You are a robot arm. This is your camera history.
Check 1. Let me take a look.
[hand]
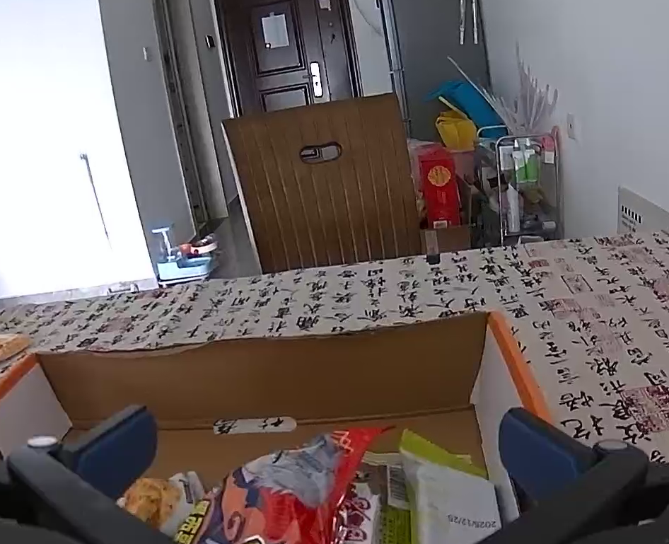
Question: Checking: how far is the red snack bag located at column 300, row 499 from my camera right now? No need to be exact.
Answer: 220 millimeters

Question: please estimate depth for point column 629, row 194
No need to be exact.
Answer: 1316 millimeters

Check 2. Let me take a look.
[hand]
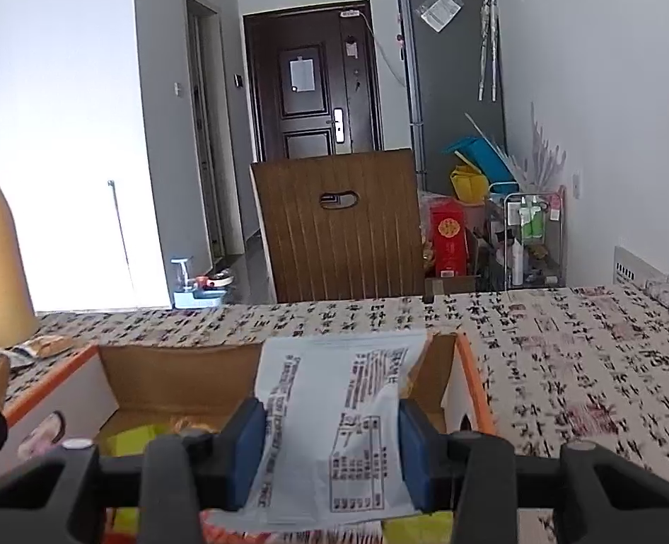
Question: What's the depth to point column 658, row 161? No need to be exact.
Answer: 1170 millimeters

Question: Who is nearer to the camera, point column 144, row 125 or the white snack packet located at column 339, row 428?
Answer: the white snack packet located at column 339, row 428

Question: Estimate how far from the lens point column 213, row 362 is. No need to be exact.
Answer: 440 millimeters

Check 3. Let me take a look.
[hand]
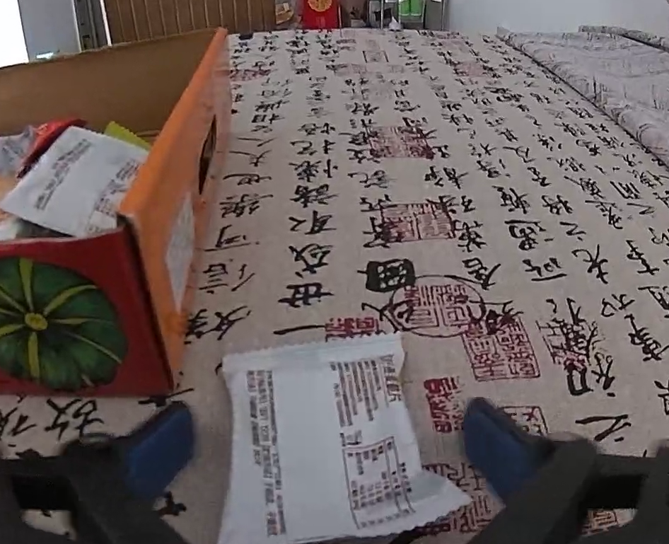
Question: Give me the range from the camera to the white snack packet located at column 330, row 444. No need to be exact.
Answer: 146 millimeters

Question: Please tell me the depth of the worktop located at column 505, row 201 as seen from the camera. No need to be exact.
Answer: 272 millimeters

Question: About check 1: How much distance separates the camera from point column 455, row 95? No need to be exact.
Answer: 2499 millimeters

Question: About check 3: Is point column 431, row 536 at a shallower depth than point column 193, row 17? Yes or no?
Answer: yes

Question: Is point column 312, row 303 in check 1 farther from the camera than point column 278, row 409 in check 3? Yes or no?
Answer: yes

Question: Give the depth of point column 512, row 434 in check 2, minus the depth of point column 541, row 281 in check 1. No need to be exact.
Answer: -116 millimeters

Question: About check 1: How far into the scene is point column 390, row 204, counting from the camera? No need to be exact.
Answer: 1169 millimeters

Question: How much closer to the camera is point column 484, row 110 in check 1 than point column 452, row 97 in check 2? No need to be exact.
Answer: 506 millimeters

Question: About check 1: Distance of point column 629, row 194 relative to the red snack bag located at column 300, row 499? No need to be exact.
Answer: 1423 millimeters

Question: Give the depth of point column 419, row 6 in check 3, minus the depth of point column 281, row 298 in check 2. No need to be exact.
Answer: 475 millimeters

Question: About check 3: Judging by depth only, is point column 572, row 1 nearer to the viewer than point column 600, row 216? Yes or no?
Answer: no

